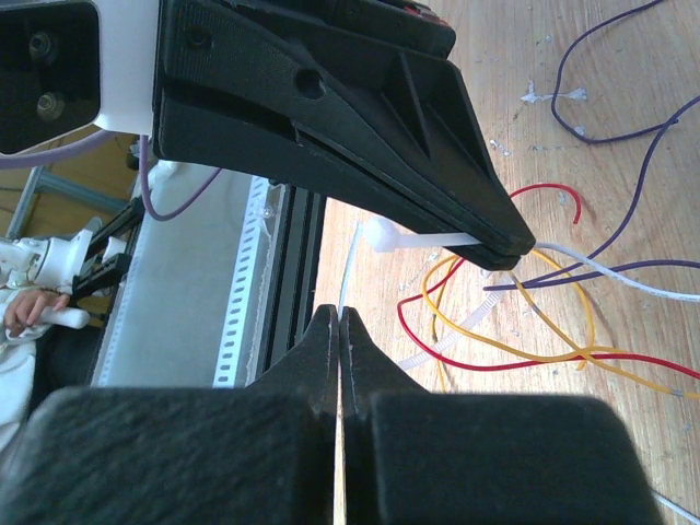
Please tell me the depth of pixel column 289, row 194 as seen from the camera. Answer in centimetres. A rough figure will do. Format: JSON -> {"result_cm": 43}
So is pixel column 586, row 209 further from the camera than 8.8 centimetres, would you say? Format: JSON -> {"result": true}
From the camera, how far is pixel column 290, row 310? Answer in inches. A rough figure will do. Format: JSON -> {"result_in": 14}
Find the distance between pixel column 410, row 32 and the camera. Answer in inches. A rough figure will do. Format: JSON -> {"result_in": 6}
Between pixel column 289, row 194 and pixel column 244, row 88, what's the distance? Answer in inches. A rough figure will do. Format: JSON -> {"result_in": 12}
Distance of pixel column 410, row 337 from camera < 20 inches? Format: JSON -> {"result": true}
